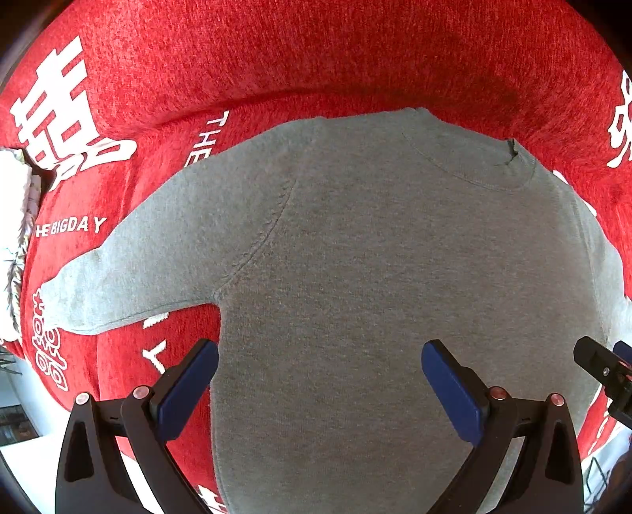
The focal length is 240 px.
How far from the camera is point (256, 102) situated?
8.12 inches

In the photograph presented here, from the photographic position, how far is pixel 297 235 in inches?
6.71

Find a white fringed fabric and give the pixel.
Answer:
[14, 237]

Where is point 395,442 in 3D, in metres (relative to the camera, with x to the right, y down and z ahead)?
(0.053, 0.119, 0.130)

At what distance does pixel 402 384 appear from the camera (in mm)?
141

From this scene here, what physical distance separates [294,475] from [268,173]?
23.1 cm

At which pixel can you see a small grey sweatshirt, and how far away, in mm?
(355,257), 164 mm

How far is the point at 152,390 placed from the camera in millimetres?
62

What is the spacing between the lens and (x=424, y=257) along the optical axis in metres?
0.16

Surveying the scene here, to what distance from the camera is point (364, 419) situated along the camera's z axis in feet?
0.45

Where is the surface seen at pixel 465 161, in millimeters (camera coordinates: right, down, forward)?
(135, -98, 177)

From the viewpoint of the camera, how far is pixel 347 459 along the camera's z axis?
13.1 cm

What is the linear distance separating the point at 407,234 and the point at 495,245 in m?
0.08

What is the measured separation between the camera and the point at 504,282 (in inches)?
5.96

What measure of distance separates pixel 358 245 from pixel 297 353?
0.08 meters

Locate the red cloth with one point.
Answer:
[316, 50]

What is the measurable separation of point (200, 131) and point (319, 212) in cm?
17.0
